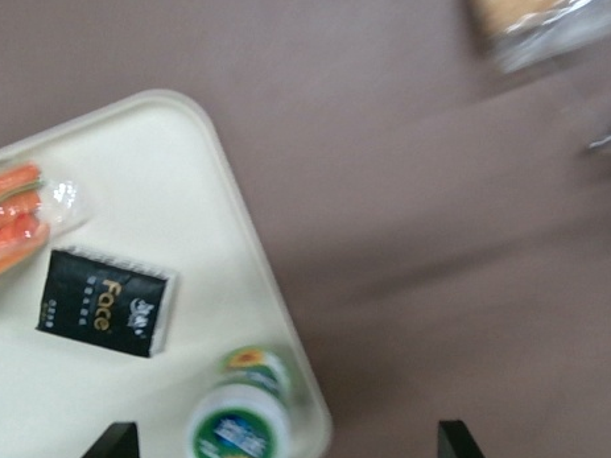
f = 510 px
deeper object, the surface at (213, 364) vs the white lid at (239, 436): The surface at (213, 364).
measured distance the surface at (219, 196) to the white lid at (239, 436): 0.148 metres.
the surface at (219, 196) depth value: 0.326 metres.
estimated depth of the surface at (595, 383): 0.340 metres.
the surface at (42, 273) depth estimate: 0.337 metres.
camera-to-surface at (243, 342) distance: 0.340 metres.
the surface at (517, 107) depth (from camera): 0.315 metres.
